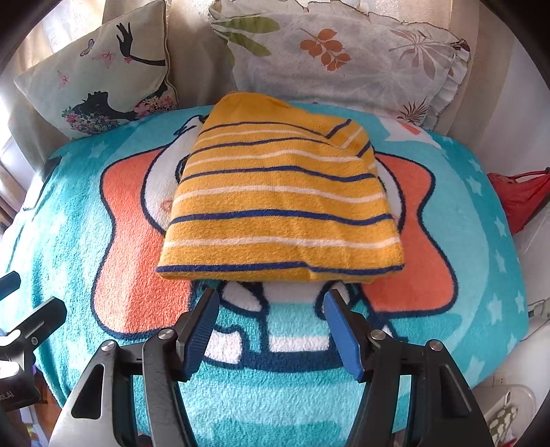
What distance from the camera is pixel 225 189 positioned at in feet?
0.542

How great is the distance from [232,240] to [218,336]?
3.31 inches

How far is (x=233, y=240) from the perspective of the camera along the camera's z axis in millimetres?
159

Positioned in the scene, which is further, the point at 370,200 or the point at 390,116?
the point at 390,116

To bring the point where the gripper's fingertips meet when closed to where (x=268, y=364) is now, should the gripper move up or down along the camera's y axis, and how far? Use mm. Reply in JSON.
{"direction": "down", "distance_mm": 69}

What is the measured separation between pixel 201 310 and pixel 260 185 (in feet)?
0.348

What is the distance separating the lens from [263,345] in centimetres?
16.0

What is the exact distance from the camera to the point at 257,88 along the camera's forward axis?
1.038 feet

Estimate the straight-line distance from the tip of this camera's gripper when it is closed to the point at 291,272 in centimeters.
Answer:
3.1

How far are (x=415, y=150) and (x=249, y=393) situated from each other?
420 millimetres

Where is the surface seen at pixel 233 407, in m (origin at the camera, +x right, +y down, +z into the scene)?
(-0.032, 0.142, 0.131)

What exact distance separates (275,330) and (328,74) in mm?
373

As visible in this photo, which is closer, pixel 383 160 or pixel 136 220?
pixel 136 220

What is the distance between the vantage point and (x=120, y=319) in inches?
6.19

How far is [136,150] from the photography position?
27.4 cm

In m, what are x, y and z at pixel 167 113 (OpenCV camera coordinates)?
(-0.202, -0.238, 0.324)

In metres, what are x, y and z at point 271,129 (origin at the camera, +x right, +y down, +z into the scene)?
(0.000, -0.112, 0.200)

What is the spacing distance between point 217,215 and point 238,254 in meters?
0.036

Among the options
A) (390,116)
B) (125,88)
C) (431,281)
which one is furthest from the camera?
(390,116)

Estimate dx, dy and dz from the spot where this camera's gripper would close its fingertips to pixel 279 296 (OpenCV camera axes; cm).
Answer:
(0.6, 1.6, 5.1)

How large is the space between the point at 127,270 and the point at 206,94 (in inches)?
14.71

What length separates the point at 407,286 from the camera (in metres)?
0.185

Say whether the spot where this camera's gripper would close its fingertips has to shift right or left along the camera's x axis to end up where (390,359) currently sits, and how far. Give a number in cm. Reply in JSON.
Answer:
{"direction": "right", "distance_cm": 4.2}

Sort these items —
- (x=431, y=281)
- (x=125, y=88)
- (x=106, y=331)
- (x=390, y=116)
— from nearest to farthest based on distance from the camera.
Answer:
(x=106, y=331) < (x=431, y=281) < (x=125, y=88) < (x=390, y=116)

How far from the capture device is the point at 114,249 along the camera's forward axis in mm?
194

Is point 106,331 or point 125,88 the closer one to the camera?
point 106,331

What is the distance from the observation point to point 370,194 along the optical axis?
6.22 inches
